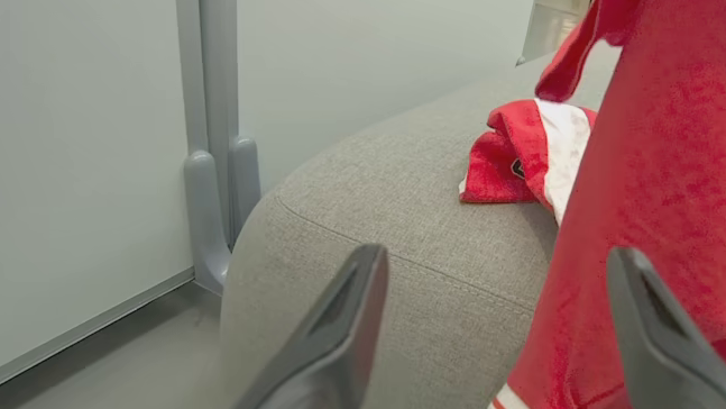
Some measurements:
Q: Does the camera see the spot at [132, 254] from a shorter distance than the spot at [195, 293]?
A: Yes
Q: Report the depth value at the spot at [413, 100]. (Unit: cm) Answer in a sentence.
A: The z-distance from the camera to the spot at [413, 100] is 107.7 cm.
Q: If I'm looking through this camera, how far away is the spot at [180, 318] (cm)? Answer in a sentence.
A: The spot at [180, 318] has a depth from the camera of 78.8 cm.
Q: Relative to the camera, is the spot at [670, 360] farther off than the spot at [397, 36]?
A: No
